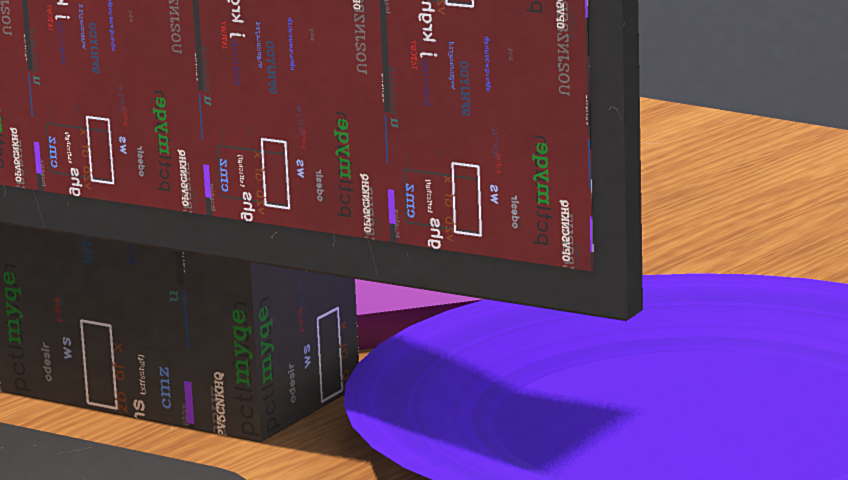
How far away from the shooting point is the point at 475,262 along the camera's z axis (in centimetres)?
65.6

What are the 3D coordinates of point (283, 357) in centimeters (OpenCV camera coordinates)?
(-4.7, 3.9, 88.8)

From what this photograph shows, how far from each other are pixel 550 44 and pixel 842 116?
328.1 cm

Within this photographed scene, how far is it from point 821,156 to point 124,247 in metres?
0.419

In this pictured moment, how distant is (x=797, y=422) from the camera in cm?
87.2

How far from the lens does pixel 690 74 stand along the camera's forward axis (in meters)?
4.139

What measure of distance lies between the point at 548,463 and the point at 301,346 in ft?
0.336

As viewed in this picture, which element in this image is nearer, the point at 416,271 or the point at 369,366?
the point at 416,271

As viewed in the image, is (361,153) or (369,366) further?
(369,366)

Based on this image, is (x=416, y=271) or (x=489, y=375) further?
(x=489, y=375)

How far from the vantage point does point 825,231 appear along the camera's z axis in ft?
3.572

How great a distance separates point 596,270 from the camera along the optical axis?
0.638m

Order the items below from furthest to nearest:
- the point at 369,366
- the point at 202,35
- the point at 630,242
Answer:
the point at 369,366 → the point at 202,35 → the point at 630,242

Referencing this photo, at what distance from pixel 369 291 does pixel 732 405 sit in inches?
7.43

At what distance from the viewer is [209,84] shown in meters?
0.686

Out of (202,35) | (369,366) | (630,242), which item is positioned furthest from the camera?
(369,366)

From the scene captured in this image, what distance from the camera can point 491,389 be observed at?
907 mm

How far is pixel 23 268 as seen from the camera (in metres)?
0.919

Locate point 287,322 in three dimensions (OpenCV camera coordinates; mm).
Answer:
(-46, 28, 888)

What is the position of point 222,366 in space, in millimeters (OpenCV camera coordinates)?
(-67, 42, 883)

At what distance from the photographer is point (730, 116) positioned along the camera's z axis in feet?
4.182

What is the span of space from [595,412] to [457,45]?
272 millimetres

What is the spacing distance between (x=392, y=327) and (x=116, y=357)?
0.114 meters
